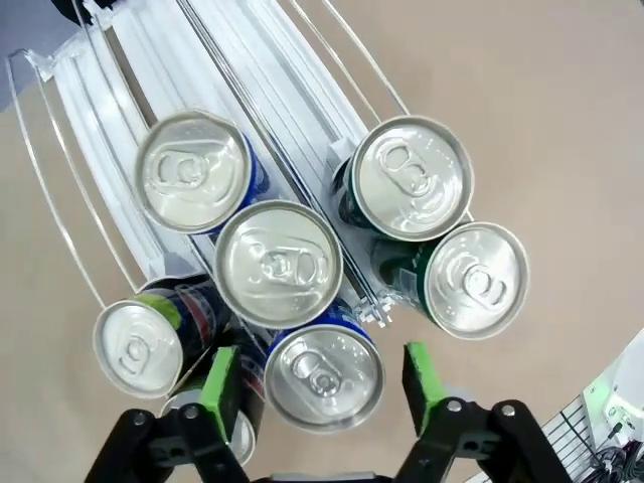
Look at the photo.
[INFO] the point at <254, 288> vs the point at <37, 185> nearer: the point at <254, 288>
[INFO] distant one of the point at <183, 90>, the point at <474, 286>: the point at <183, 90>
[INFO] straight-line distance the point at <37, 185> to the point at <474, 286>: 37.0 centimeters
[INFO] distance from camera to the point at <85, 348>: 28.1 centimeters
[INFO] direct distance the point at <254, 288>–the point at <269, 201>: 3.5 centimeters
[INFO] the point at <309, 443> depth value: 29.5 centimeters
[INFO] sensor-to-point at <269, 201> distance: 14.1 centimeters
